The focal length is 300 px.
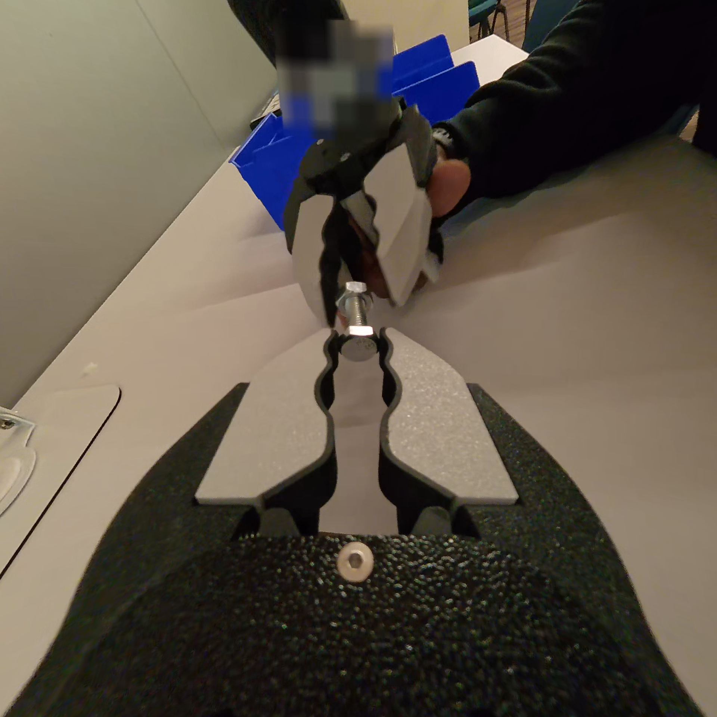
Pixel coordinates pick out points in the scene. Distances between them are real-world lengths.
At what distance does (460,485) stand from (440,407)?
0.98 inches

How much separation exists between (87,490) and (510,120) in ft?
1.52

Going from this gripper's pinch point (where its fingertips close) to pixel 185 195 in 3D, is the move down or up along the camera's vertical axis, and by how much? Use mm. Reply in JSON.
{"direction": "up", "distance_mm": 375}

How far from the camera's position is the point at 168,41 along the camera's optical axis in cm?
74.0

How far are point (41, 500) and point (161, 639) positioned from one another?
1.061ft

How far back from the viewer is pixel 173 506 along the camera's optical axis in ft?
0.20

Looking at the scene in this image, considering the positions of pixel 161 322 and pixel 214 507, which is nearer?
pixel 214 507

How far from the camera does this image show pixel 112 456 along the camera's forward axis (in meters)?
0.26

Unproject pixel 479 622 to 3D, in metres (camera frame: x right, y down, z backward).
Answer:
(0.018, 0.038, -0.044)

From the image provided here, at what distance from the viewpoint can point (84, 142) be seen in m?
0.52

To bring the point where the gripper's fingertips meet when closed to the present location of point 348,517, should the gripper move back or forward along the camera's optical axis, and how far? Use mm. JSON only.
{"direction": "forward", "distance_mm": 22}

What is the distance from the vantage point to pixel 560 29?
0.832 ft

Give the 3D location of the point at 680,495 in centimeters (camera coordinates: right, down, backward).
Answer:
(13.7, 5.8, -12.8)

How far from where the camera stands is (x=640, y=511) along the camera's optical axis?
129mm

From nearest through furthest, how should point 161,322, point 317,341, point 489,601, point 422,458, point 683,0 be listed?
point 489,601 < point 422,458 < point 317,341 < point 683,0 < point 161,322

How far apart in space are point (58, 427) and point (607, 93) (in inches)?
23.31

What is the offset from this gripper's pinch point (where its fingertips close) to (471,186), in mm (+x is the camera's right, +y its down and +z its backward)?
(103, -147, -130)

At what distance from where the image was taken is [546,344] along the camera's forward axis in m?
0.19

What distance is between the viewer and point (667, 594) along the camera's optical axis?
113mm

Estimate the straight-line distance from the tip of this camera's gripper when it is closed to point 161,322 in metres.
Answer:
0.35

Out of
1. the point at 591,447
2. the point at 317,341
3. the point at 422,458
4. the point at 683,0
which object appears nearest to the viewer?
the point at 422,458

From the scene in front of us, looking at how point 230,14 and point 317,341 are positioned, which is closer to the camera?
point 317,341

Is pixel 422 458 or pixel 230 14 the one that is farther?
pixel 230 14

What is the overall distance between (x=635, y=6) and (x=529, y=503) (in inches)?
14.84

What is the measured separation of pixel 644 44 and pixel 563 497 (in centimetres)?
36.5

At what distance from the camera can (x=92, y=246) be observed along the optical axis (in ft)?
1.64

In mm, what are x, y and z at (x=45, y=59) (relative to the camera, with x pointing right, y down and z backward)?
(-498, -477, -479)
